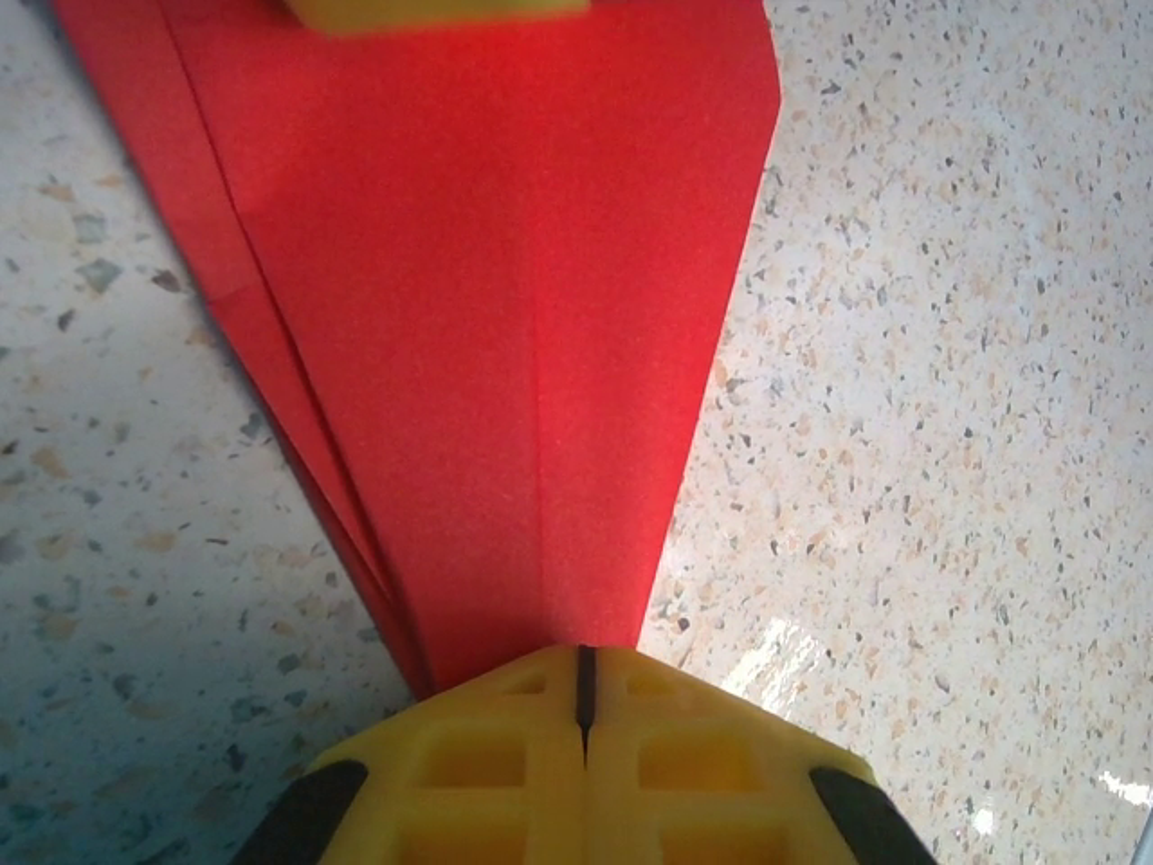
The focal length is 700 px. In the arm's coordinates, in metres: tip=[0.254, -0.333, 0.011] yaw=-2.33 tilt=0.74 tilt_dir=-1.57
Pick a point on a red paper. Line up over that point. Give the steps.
Red paper: pixel (474, 233)
Going straight down, the gripper lands at: (571, 681)
Offset right in the image ≈ -0.015 m
Offset up in the image ≈ 0.058 m
Image right, in the arm's axes = (cos(yaw), sin(yaw)) = (cos(-2.33), sin(-2.33)) = (-0.688, -0.725)
Image up, in the arm's axes = (-sin(yaw), cos(yaw)) = (0.725, -0.688)
Move = offset right × image right + offset up × image up = -0.015 × (-0.688, -0.725) + 0.058 × (0.725, -0.688) = (0.052, -0.029) m
New position = tip + move = (0.254, -0.333) + (0.052, -0.029) = (0.306, -0.362) m
Length of the move = √(0.052² + (-0.029)²) = 0.060 m
Lined up before the move (within 0.02 m)? 0.060 ≥ 0.02, so no
